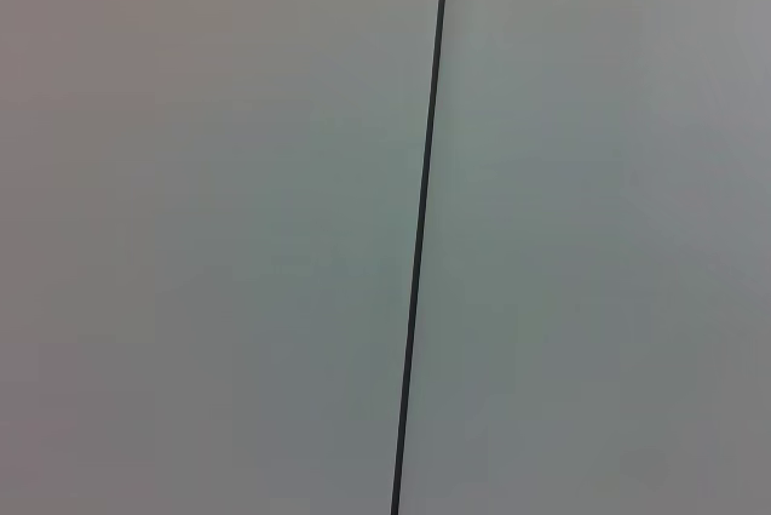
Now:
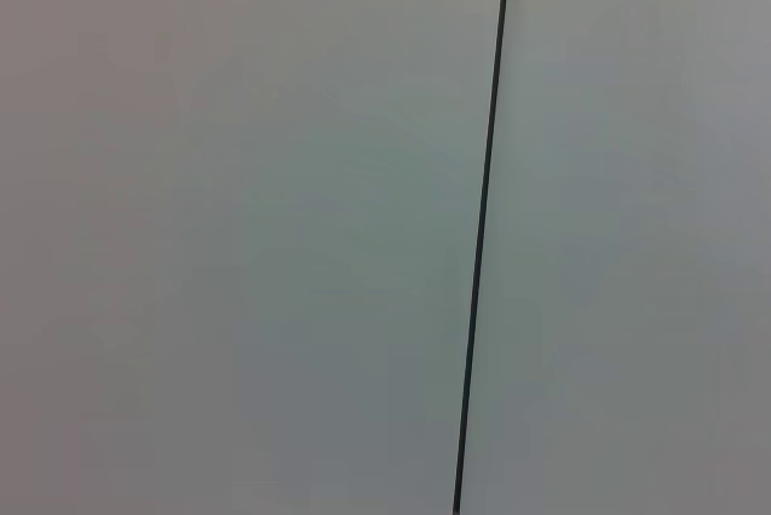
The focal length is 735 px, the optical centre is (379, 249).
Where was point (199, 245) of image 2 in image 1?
[99, 233]
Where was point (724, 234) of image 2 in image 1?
[678, 218]
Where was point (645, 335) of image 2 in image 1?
[596, 327]
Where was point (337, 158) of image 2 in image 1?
[259, 136]
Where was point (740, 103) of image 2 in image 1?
[694, 79]
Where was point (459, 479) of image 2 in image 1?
[397, 489]
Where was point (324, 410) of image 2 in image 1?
[245, 416]
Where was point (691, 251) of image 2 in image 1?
[644, 237]
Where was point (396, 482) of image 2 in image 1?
[326, 495]
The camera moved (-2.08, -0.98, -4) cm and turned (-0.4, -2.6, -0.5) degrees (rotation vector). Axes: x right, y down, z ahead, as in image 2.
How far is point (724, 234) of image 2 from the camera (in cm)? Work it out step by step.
In image 1: (678, 218)
Lens distortion: small
With the camera's turn undone = (678, 218) rotated by (0.4, 2.6, 0.5) degrees = (718, 215)
Disparity in y = 215 − 234 = -19 px
Pixels from centre = 215 − 249 = -34 px
Depth = (focal length × move down − pixels from centre × move ahead) ÷ disparity = (735 × (-0.98) − (-34) × (-4)) ÷ (-19) = (-720.3 − 136) ÷ (-19) = -856.3 ÷ (-19) = 45.1 cm
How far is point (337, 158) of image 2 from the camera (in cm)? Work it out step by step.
In image 1: (259, 136)
Lens distortion: small
With the camera's turn undone = (259, 136) rotated by (0.4, 2.6, 0.5) degrees = (294, 131)
Disparity in x = 294 − 337 = -43 px
Pixels from centre = 294 − 379 = -85 px
Depth = (focal length × move right − pixels from centre × move ahead) ÷ disparity = (735 × (-2.08) − (-85) × (-4)) ÷ (-43) = (-1528.8 − 340) ÷ (-43) = -1868.8 ÷ (-43) = 43.5 cm
